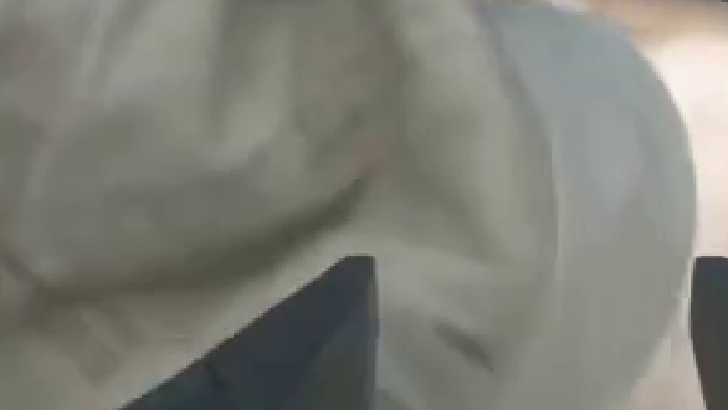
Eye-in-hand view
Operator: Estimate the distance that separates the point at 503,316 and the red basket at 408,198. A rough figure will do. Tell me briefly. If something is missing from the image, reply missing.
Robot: missing
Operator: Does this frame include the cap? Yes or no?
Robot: yes
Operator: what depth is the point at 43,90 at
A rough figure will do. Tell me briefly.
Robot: That's 15 centimeters.
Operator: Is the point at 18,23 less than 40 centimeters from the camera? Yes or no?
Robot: yes
